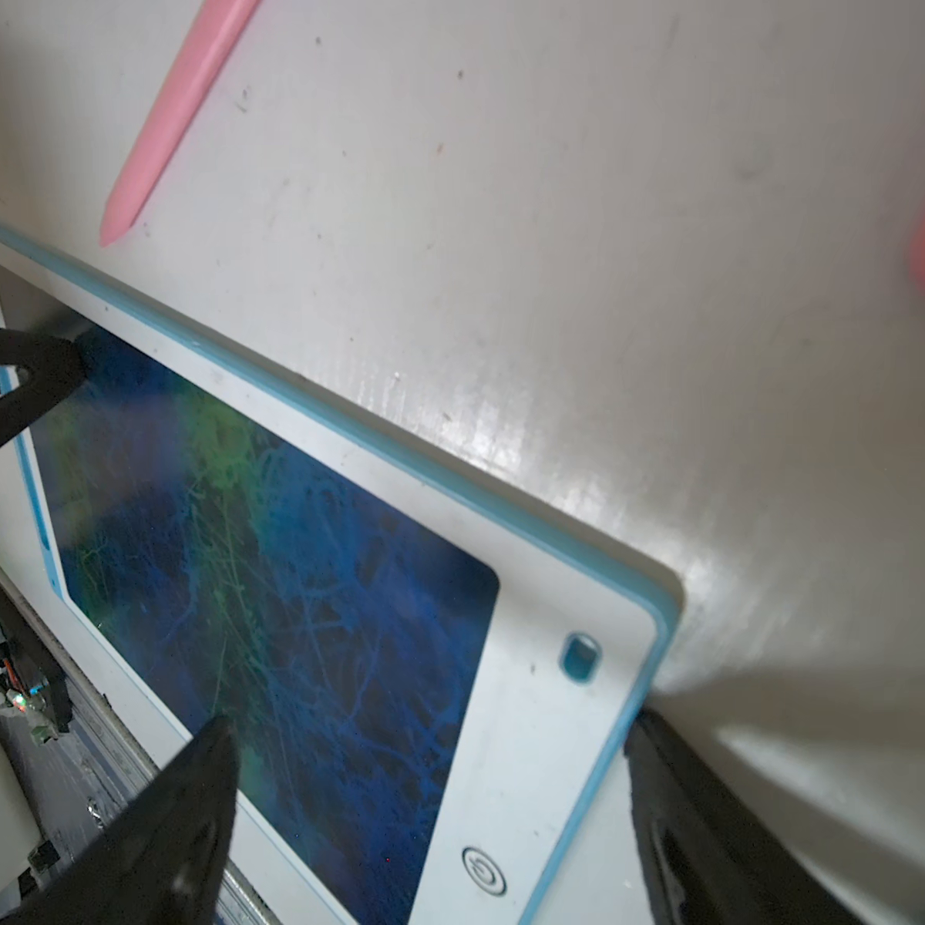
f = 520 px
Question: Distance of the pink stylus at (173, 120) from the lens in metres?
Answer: approx. 0.11 m

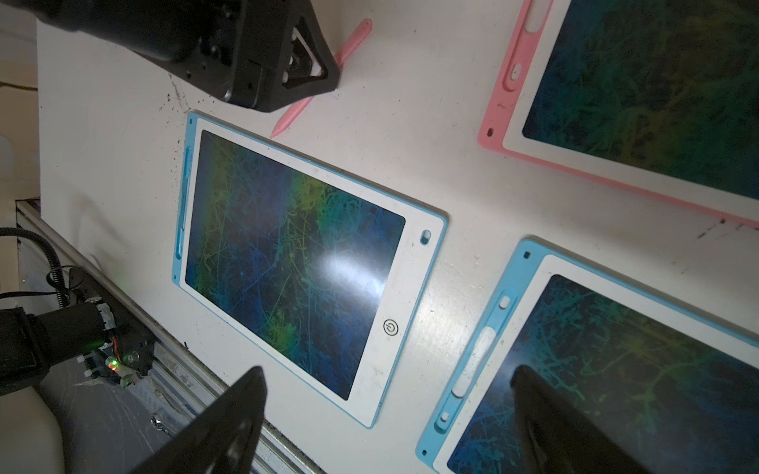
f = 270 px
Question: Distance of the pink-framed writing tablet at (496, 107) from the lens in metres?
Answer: approx. 0.17 m

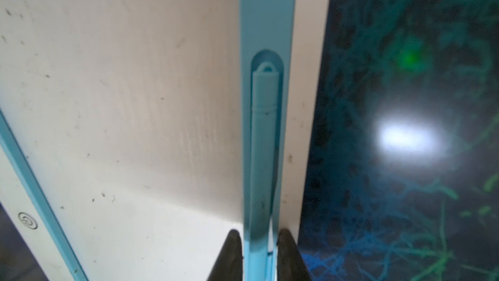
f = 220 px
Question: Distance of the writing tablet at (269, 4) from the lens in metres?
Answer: approx. 0.06 m

